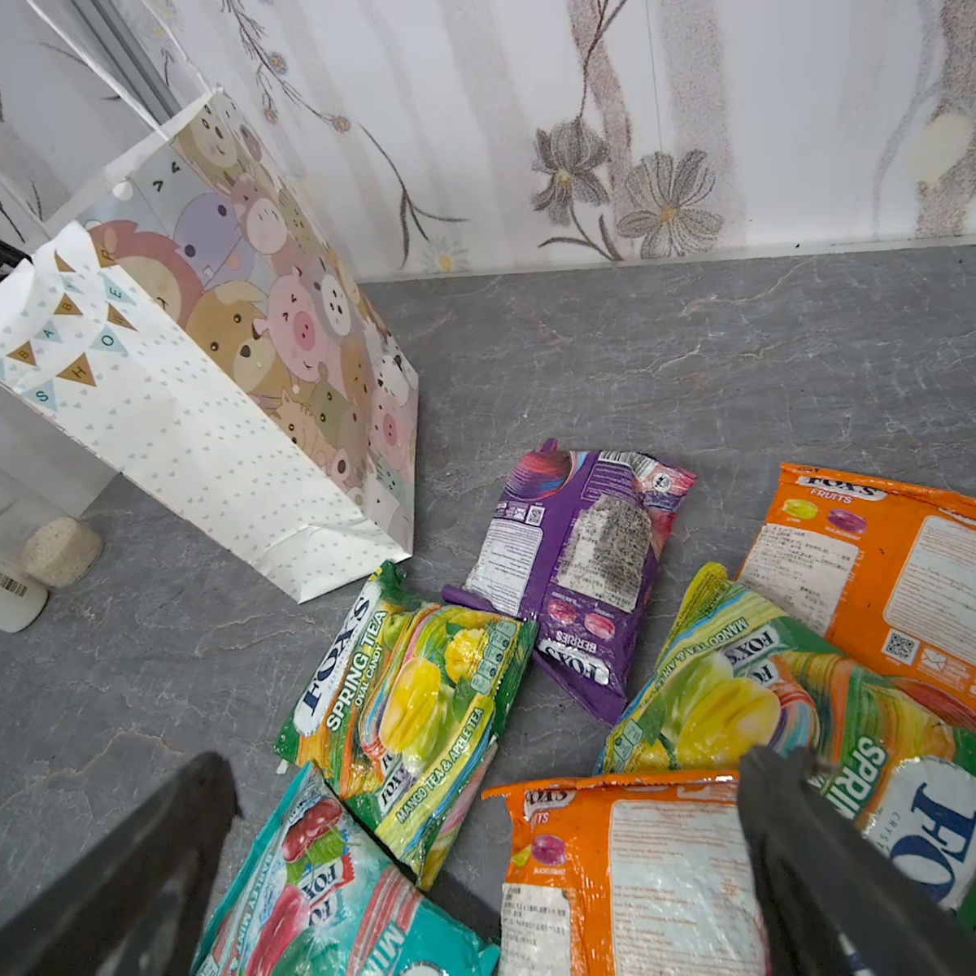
(1) If the gripper were lined up over the orange glossy packet @ (927, 581) but meant to reach the purple glossy packet @ (564, 571), which way should it shift in the image, left or right?
Solution: left
(2) Would shifting the gripper slightly rightward, as seen by the camera, bring it nearer to the purple glossy packet @ (564, 571)?
Solution: yes
